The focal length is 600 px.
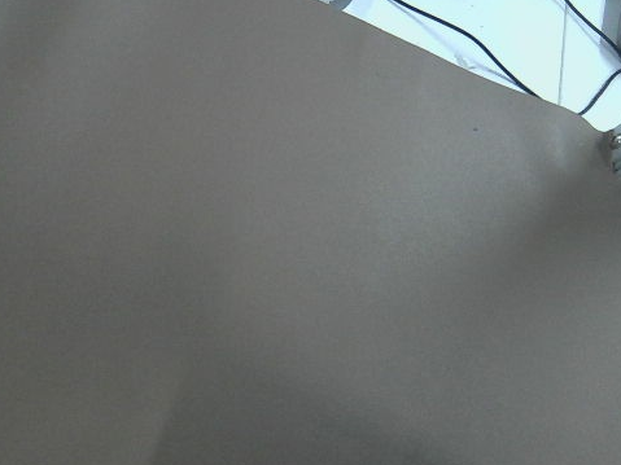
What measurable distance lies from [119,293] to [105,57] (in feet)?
0.39

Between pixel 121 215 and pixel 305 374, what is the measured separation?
10.6cm

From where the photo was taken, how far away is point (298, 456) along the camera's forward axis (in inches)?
9.66

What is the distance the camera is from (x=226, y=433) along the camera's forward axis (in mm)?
239

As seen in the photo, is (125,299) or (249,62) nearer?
(125,299)

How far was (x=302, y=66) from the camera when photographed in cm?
32.8

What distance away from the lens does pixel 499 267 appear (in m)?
0.32

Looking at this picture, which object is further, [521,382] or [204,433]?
[521,382]

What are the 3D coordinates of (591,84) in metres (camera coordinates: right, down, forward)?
(0.264, -0.139, 0.569)

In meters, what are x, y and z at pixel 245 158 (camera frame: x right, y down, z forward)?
(-0.032, -0.036, 0.293)

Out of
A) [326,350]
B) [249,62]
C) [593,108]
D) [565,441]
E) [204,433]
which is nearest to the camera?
[204,433]

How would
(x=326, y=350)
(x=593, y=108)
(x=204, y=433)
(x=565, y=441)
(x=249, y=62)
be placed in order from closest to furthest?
(x=204, y=433) < (x=326, y=350) < (x=565, y=441) < (x=249, y=62) < (x=593, y=108)

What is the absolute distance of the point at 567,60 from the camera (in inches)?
22.53

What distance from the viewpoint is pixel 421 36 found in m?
0.52

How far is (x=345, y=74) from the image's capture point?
33.6cm

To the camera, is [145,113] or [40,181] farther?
[145,113]

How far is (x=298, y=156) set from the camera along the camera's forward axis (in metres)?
0.30

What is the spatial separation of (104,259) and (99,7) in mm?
135

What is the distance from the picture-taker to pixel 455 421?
10.83 inches

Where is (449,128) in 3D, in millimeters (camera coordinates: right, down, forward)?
(79, -59, 345)

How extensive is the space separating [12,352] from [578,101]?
1.680 ft

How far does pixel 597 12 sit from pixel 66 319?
60.4 cm

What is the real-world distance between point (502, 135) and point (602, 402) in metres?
0.15
